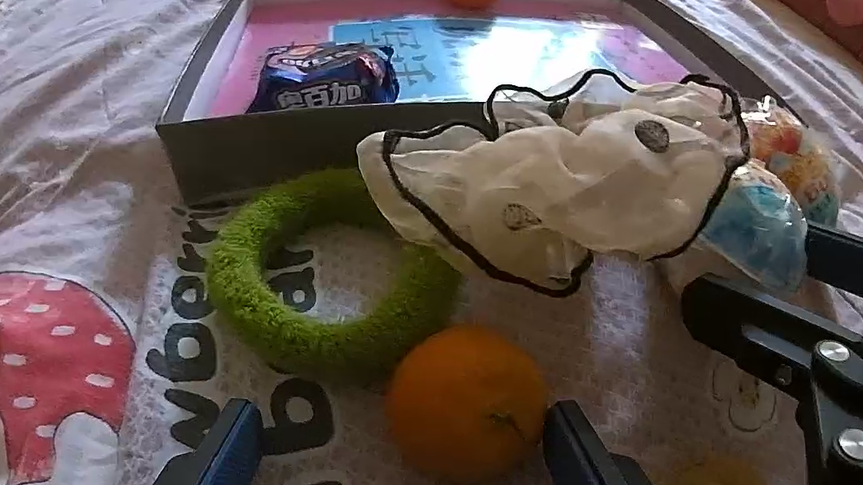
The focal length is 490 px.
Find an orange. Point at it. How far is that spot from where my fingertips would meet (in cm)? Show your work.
Where the fingertips would meet: at (406, 406), depth ≈ 13.1 cm
Orange: at (465, 402), depth ≈ 10.5 cm
Ahead = object depth - fingertip depth = 10.5 - 13.1 = -2.6 cm
Right of the fingertips ≈ 1.3 cm
Down from the fingertips ≈ -0.8 cm
Straight-line distance = √(ahead² + right² + down²) = √((-2.6)² + 1.3² + (-0.8)²) = 3.0 cm
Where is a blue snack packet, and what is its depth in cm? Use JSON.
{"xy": [297, 76], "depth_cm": 17.8}
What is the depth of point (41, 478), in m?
0.101
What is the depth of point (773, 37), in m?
0.357
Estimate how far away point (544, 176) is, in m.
0.096
